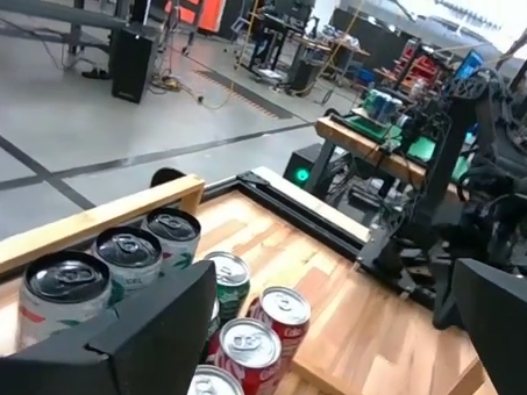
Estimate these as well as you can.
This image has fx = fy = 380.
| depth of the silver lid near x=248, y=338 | 13 inches. |
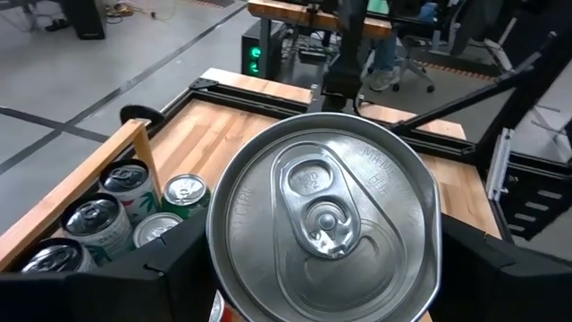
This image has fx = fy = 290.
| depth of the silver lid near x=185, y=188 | 15 inches. |
